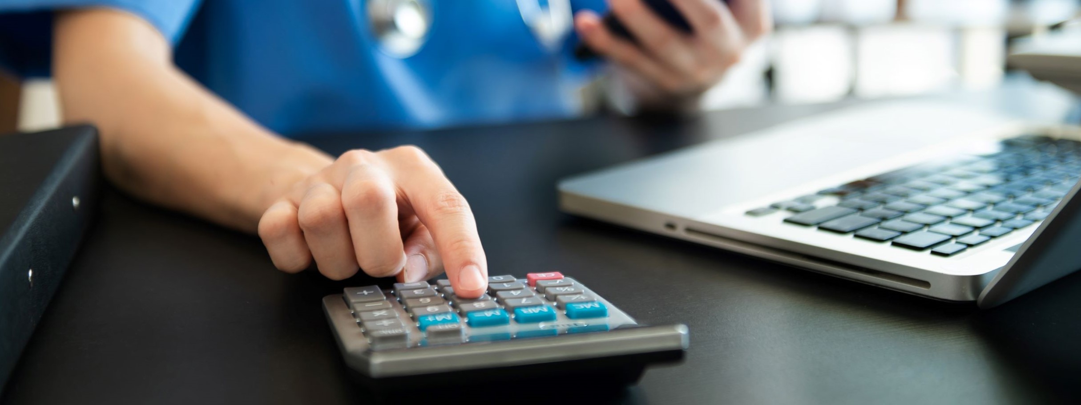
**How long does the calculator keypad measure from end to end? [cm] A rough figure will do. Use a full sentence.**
The span of the calculator keypad along its longest direction is 11 centimeters.

